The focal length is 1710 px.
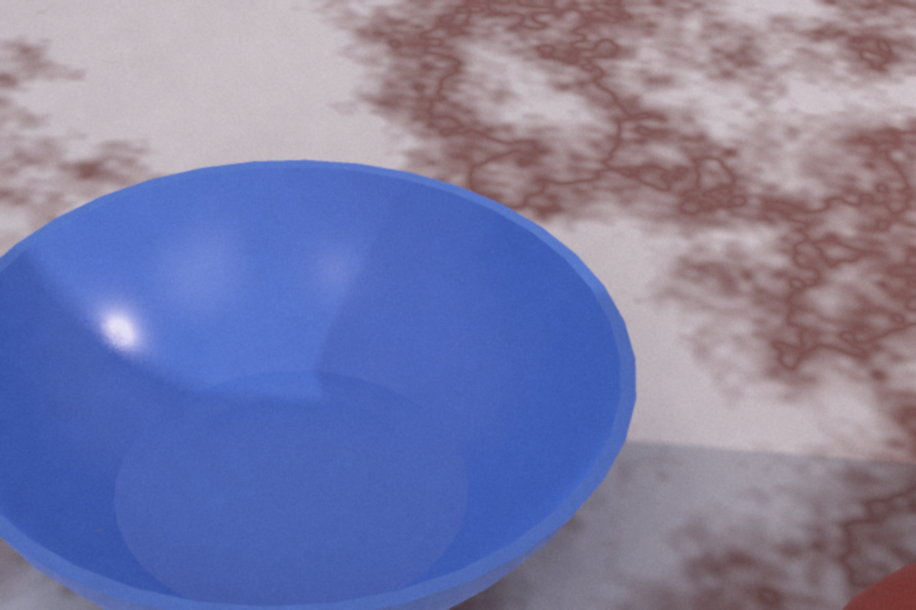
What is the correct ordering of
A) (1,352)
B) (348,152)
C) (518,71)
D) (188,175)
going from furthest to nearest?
(518,71) > (348,152) > (188,175) > (1,352)

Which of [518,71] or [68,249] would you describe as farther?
[518,71]

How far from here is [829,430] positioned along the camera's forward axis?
0.377 meters

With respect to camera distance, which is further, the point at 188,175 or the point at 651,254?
the point at 651,254

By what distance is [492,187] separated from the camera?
447mm

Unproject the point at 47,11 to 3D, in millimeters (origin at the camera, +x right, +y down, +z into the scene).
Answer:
(-123, -88, 511)

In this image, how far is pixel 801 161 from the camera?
1.516ft

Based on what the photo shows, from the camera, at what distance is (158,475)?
0.353 metres

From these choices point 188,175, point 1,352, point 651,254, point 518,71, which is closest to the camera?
point 1,352

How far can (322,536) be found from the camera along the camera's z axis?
0.341 meters

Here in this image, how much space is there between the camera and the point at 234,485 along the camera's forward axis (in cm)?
35.1

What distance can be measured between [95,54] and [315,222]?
14.2cm

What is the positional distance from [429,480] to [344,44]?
0.188m

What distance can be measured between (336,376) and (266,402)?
0.017m

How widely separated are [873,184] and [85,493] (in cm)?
22.8

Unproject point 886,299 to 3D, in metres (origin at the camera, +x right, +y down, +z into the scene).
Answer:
(0.104, -0.001, 0.415)

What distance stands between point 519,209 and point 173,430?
120 mm

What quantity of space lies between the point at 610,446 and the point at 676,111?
0.619ft

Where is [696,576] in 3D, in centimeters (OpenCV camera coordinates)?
(4.8, 5.4, 34.2)

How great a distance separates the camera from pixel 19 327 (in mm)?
349

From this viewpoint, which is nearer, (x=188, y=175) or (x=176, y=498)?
(x=176, y=498)

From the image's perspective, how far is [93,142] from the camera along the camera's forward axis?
0.457m

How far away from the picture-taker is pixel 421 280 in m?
0.379
